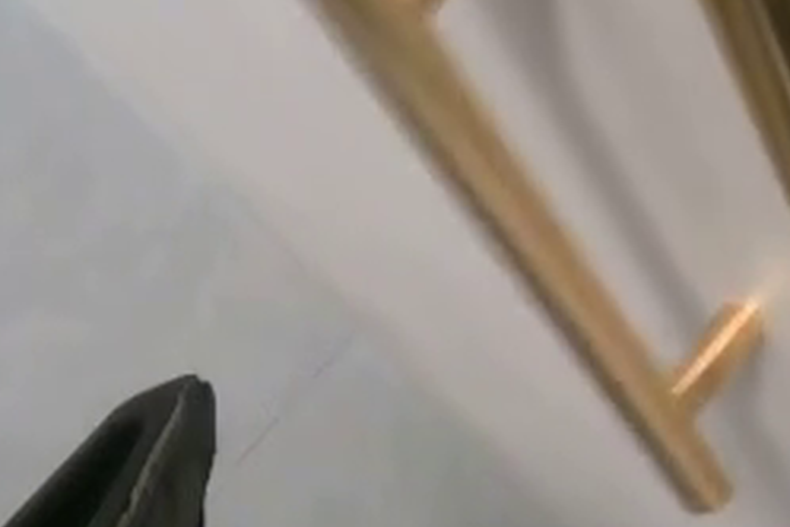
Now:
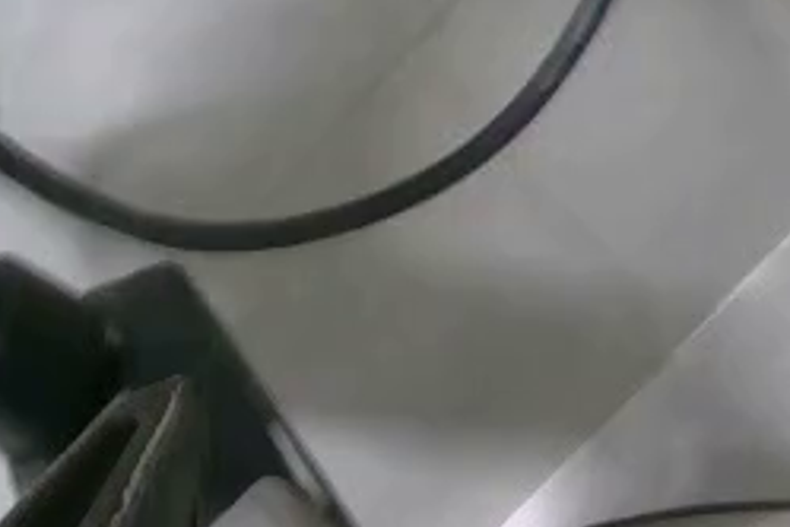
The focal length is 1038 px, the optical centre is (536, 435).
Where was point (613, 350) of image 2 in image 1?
out of view
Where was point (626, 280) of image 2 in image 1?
out of view
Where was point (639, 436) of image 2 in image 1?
out of view
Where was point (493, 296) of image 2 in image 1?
out of view
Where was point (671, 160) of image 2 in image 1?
out of view
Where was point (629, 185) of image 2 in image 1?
out of view
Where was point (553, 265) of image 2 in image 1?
out of view
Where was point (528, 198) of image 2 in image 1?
out of view
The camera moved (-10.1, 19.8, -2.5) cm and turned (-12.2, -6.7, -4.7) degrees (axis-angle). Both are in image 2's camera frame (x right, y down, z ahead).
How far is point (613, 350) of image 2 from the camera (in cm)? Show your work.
Match in image 1: out of view, so can't triangulate
Depth ≈ 91.0 cm
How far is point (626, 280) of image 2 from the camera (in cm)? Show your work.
Match in image 1: out of view, so can't triangulate
Depth ≈ 85.9 cm
